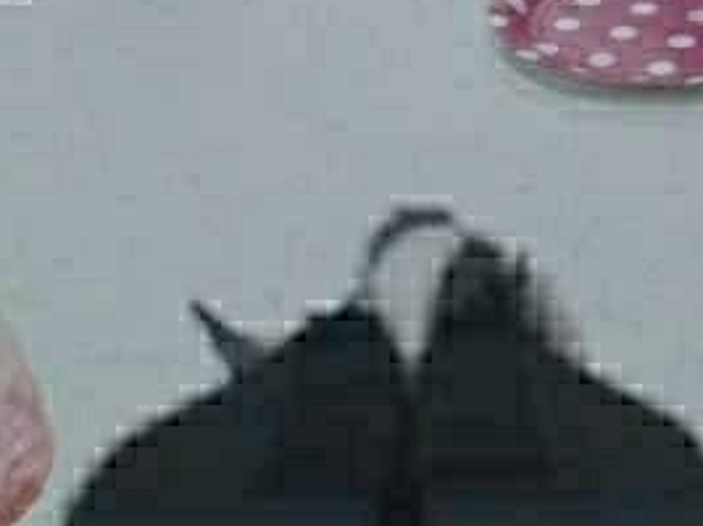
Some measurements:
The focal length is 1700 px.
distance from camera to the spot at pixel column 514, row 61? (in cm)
102.1 cm
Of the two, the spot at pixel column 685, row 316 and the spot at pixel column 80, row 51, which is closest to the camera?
the spot at pixel column 685, row 316
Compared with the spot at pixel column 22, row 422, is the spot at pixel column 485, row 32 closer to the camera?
no
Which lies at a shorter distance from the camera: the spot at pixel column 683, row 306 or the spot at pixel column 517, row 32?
the spot at pixel column 683, row 306
